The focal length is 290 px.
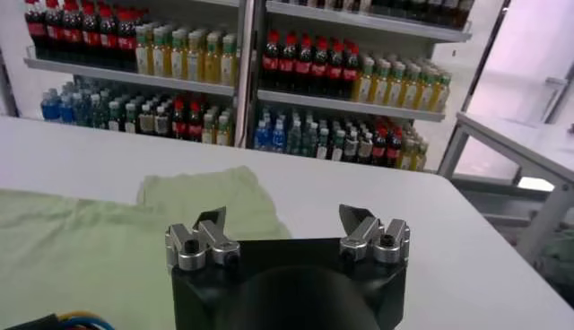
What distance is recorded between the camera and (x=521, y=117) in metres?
1.95

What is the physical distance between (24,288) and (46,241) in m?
0.06

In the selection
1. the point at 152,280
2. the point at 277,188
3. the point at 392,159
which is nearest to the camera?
the point at 152,280

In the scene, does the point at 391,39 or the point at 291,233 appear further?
the point at 391,39

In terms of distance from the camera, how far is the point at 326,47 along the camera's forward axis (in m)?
1.29

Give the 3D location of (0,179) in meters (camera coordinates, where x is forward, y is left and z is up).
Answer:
(0.377, 0.374, -0.018)

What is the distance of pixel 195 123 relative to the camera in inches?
53.94

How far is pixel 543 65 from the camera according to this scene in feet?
5.96

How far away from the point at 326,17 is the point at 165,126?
2.848 ft

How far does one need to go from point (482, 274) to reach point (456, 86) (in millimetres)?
1466

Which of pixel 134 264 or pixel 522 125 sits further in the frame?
pixel 522 125

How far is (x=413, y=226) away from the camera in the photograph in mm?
422

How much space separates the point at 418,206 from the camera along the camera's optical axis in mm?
472

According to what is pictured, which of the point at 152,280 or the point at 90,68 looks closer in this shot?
the point at 152,280

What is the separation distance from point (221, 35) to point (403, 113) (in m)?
0.88

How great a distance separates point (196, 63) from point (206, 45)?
0.10m

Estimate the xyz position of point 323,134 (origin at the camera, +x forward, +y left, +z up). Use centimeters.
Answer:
(138.2, -15.6, 15.1)

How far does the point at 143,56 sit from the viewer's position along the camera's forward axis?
1.25 m

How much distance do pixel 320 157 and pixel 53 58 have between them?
124.1 cm

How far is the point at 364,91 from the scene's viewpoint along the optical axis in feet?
4.33

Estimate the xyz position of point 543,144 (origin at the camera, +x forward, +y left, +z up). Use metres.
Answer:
(0.886, -0.770, 0.065)

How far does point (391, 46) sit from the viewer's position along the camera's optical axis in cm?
153.5

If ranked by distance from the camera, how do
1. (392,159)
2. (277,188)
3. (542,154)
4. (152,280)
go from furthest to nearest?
1. (392,159)
2. (542,154)
3. (277,188)
4. (152,280)
